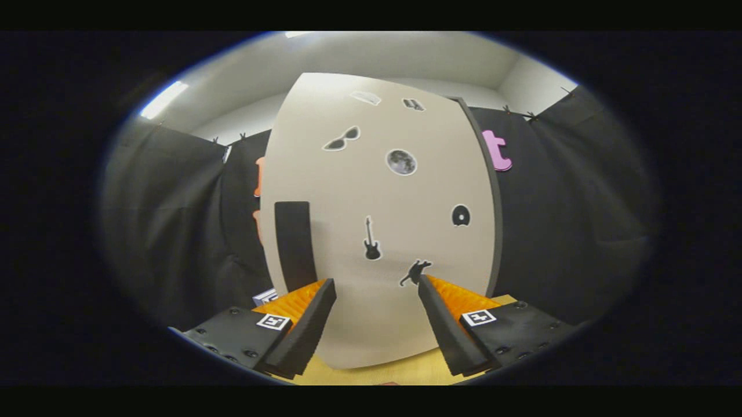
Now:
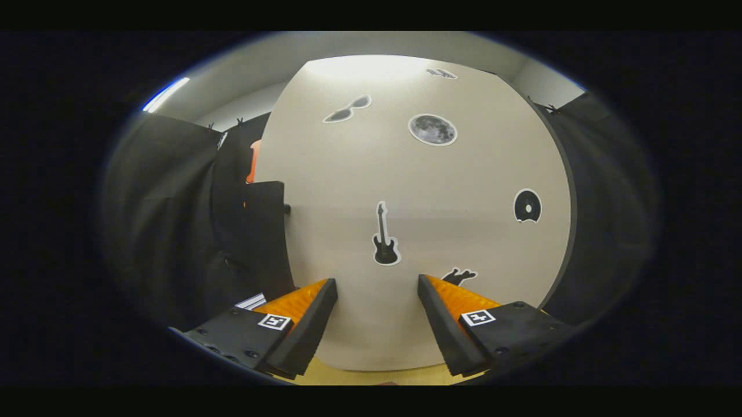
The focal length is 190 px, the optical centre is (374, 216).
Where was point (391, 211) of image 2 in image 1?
[375, 223]
